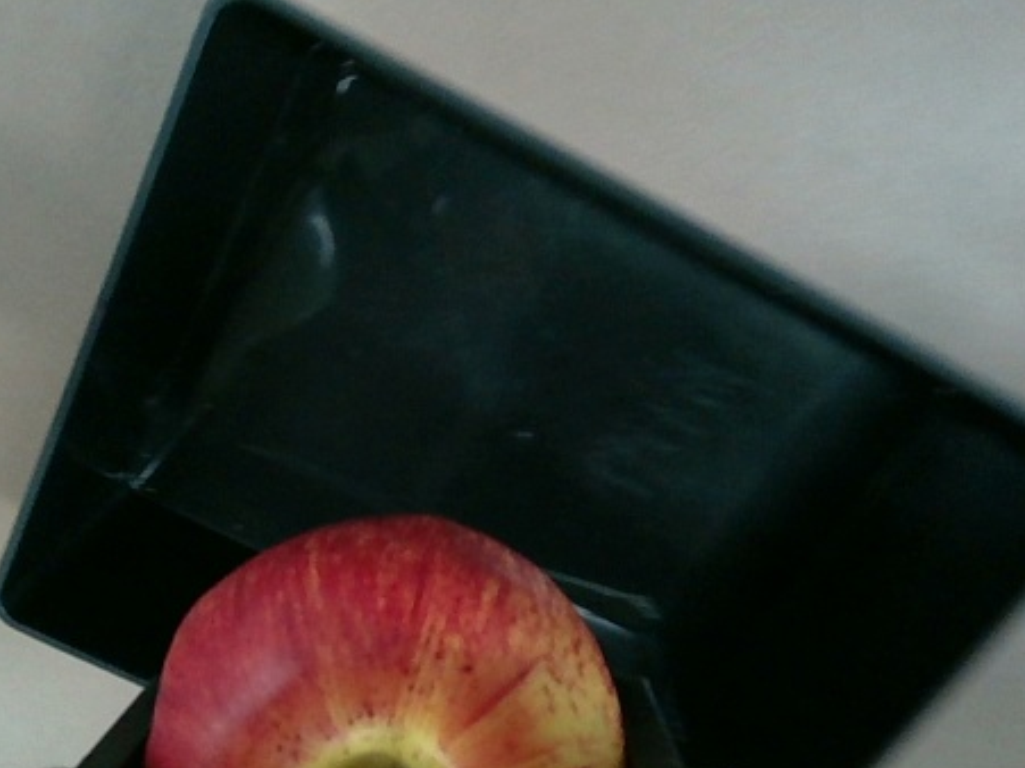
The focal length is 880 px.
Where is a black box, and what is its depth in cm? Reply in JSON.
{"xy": [630, 376], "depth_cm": 38.0}
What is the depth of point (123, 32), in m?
0.35
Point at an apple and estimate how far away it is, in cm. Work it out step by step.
Pixel: (389, 750)
Edge pixels: (151, 729), (621, 729)
Apparent size = 621 - 151 = 470 px
Physical size ~ 6.6 cm
Depth = focal length * physical size / apparent size = 880 * 6.6 / 470 = 12.4 cm
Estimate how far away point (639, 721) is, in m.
0.14
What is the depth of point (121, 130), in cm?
35.9
